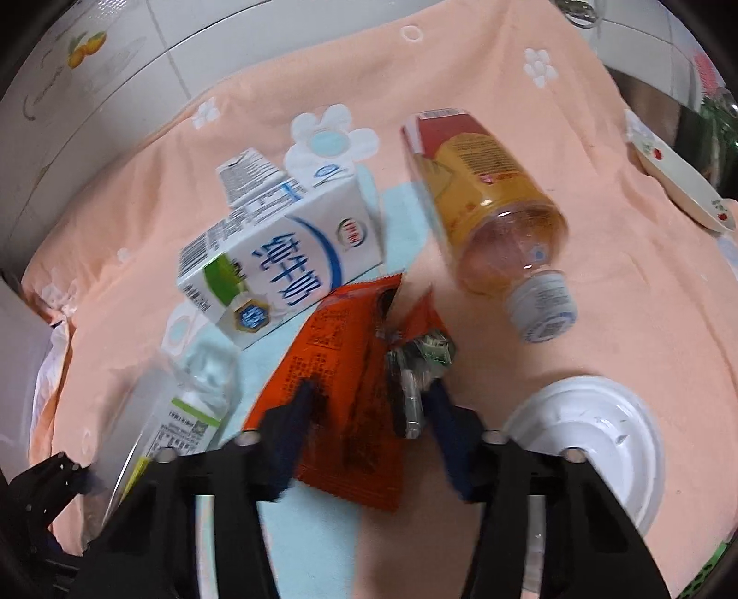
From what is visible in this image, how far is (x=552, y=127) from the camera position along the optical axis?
0.19 metres

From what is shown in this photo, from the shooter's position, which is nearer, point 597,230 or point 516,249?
point 516,249

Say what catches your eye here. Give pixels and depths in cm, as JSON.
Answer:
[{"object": "orange wrapper", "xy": [342, 369], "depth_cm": 11.8}, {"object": "peach cloth", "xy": [577, 258], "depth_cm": 14.5}]

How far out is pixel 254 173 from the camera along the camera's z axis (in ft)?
0.56

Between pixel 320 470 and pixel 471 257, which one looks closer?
pixel 320 470

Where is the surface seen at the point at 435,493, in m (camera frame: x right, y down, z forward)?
(0.029, 0.078, 0.102)

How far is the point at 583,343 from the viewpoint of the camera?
0.12m

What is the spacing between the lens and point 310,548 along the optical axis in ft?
0.32

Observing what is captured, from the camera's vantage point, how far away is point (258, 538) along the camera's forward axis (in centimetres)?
4.2

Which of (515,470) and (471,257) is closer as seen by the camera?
(515,470)

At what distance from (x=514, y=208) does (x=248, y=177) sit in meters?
0.17

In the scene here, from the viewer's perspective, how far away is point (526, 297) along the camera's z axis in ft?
0.32

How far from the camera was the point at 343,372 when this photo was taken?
0.384ft

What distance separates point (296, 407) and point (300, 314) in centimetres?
8.5

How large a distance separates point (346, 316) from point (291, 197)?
0.224ft

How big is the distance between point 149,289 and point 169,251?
0.168 ft

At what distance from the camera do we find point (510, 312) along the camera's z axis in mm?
105

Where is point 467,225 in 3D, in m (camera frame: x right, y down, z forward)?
(0.043, -0.039, 0.115)
